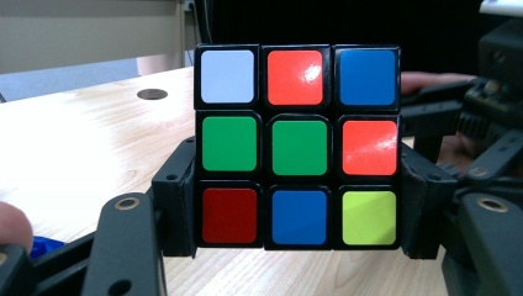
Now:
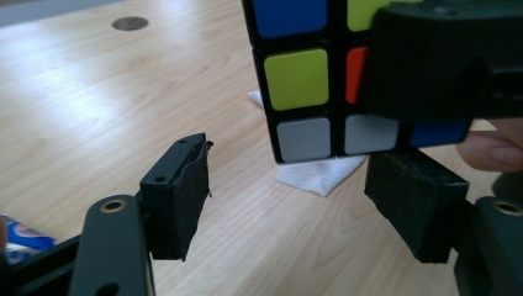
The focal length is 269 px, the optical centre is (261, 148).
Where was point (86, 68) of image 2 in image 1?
[120, 130]
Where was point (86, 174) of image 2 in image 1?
hidden
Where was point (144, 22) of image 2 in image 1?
[164, 93]
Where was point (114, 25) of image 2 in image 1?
[138, 95]
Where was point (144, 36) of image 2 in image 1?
[165, 105]
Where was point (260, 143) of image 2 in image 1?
hidden
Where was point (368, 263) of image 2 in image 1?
[376, 284]
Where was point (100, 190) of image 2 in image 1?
hidden
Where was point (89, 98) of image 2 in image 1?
[126, 154]
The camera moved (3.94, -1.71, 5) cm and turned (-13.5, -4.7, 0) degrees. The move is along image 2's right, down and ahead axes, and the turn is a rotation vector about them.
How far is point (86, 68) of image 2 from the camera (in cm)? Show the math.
Same point in image 1: (120, 130)
Lens distortion: small
Without the rotation = (120, 130) rotated by (13.5, 4.7, 0) degrees = (142, 66)
Disparity in x = 142 - 86 = 56 px
Pixels from centre = 142 - 261 = -119 px
Depth = (focal length * move right - pixels from centre * move ahead) / disparity = (269 * 3.94 - (-119) * 5) / 56 = (1059.86 - (-595)) / 56 = 1654.86 / 56 = 29.6 cm
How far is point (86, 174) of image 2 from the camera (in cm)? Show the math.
Same point in image 1: hidden, so can't triangulate
Depth by eye ~ 20.0 cm
